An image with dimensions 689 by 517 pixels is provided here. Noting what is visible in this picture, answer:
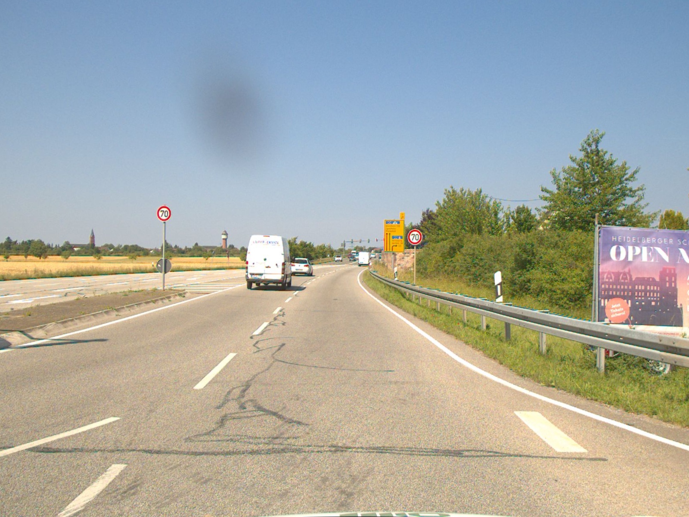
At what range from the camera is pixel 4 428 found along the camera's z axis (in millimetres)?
6393

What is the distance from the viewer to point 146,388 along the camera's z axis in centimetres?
820

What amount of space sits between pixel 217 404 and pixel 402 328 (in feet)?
30.3

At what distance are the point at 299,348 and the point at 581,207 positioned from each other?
19327 millimetres

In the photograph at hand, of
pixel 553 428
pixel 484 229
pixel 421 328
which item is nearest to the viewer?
pixel 553 428

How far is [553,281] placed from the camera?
24.7 meters

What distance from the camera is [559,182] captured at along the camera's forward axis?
30.6m

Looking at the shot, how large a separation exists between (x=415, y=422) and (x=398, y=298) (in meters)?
22.0

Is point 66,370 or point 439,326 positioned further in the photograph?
point 439,326

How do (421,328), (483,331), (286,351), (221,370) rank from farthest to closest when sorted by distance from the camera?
1. (421,328)
2. (483,331)
3. (286,351)
4. (221,370)

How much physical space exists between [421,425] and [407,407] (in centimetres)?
75

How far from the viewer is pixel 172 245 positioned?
28.0m

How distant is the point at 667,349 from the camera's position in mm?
7856

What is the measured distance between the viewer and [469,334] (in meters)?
14.1

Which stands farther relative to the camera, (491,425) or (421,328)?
(421,328)

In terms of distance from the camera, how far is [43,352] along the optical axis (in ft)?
36.3

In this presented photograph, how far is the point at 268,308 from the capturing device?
22.5m

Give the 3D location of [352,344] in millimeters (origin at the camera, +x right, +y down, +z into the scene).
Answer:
(157, 1509, 12866)

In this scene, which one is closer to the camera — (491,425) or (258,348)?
(491,425)

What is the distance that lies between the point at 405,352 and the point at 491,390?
357cm

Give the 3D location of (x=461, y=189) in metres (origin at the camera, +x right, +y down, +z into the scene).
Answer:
(9.75, -5.46, 57.82)

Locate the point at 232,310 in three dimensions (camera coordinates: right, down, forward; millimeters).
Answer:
(-3337, 1470, 20827)

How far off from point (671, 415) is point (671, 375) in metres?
2.97
